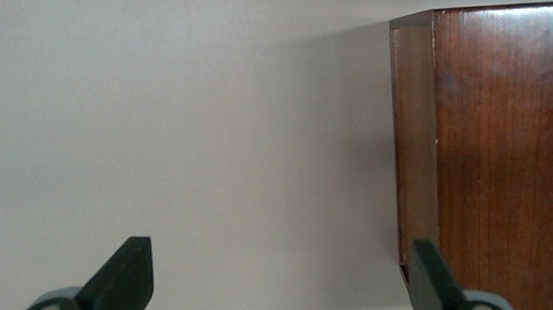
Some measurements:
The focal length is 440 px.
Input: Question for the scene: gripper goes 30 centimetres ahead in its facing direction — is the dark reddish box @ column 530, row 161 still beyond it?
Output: No.
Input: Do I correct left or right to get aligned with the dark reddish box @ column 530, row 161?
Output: Right.
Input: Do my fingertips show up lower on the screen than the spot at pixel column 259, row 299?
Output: No.
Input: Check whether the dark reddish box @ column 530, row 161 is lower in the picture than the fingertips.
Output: No.
